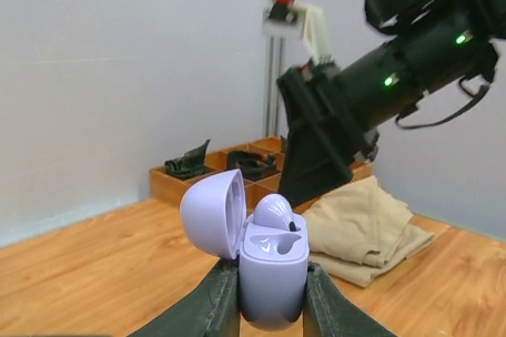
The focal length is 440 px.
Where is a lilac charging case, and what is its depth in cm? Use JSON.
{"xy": [271, 252], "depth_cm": 12.3}
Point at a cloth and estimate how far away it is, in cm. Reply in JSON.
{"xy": [362, 232], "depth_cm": 63.7}
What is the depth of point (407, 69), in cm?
33.1
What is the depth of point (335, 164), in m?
0.352
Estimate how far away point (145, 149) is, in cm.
77.5
